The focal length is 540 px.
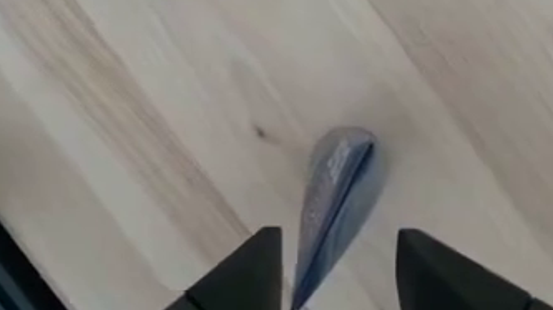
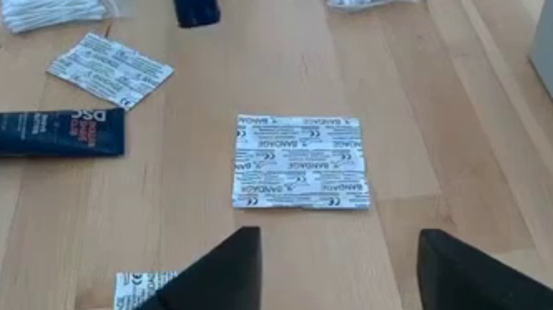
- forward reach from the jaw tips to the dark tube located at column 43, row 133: 25.4 centimeters.
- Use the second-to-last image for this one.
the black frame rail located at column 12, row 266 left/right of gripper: Left.
